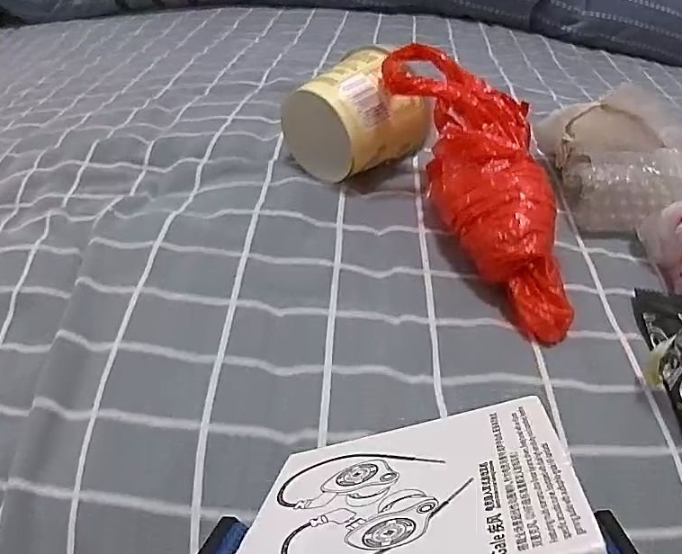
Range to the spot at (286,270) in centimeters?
28.7 centimeters
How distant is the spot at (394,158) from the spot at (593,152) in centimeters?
12.7 centimeters
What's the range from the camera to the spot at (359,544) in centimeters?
8.6 centimeters
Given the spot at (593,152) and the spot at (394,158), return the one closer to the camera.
the spot at (593,152)
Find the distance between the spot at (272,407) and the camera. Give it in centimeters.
21.7 centimeters
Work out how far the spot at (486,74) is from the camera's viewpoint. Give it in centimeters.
57.7 centimeters
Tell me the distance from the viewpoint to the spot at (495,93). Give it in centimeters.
31.6 centimeters
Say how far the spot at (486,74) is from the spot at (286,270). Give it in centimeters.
41.1 centimeters
